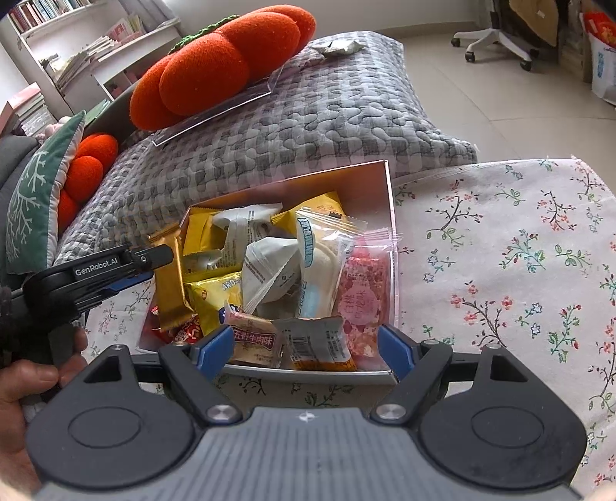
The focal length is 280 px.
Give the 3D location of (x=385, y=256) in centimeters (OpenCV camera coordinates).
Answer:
(5.5, -0.4, 19.0)

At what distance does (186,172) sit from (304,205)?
0.193m

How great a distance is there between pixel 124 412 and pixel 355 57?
54.4 cm

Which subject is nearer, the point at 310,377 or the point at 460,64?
the point at 310,377

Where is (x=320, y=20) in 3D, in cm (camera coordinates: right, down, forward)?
(10.1, -162.7, 141.7)

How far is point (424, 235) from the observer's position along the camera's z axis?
24.9 cm

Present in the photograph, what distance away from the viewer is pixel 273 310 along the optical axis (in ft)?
0.730

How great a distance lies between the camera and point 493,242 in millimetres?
218

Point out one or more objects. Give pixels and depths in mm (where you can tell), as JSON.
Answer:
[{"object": "gold bar", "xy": [169, 285], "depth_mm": 244}, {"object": "pink snack", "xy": [362, 297], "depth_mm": 184}, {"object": "floral cloth", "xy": [501, 251], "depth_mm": 211}, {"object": "clear-wrapped white snack", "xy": [320, 262]}, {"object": "pink open box", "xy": [388, 200]}]

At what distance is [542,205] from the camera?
21.3 cm

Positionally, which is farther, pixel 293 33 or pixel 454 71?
pixel 454 71

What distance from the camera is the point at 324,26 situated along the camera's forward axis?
145.3 cm

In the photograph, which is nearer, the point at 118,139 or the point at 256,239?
the point at 256,239

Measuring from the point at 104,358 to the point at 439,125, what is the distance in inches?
41.69

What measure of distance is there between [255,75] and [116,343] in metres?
0.434

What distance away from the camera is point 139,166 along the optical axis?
45.3 cm

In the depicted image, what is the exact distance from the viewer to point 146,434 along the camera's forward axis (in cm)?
4.4

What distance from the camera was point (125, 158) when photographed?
0.575 meters
